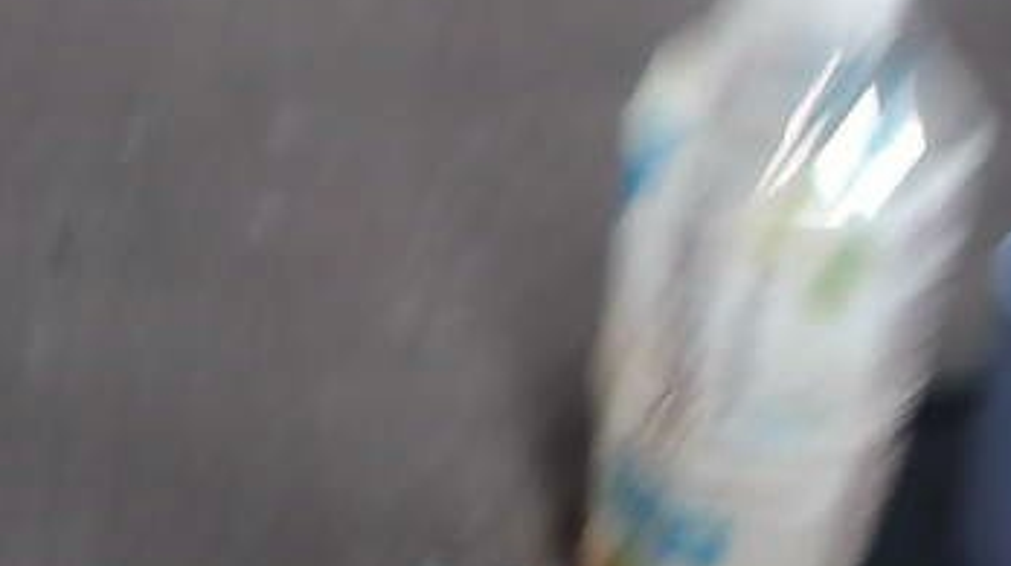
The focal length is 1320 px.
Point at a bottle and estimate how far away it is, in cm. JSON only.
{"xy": [806, 134], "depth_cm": 22.8}
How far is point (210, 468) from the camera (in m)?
0.404
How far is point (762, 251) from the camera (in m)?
0.234
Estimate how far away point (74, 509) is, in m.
0.389
